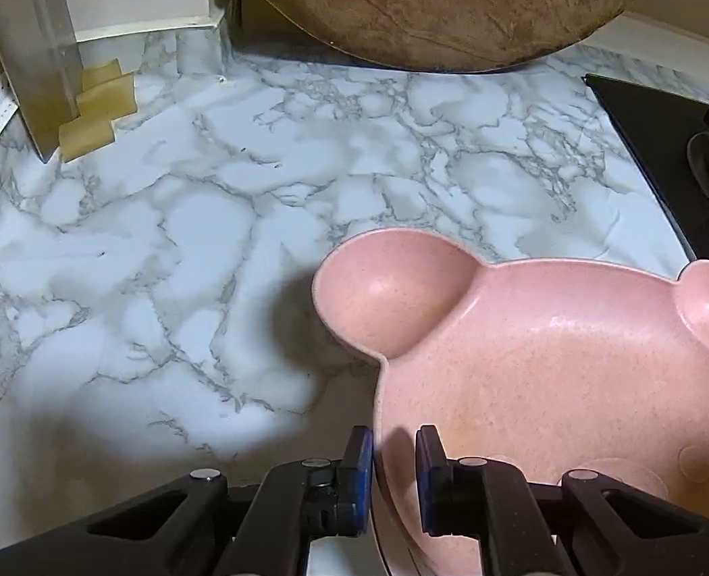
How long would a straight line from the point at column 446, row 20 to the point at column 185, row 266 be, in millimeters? 291 mm
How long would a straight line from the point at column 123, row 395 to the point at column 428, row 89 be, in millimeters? 335 mm
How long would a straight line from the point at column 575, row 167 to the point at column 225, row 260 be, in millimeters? 269 mm
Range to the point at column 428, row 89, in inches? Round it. 16 in
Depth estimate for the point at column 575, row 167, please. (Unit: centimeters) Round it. 36 cm
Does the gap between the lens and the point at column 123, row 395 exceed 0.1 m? yes
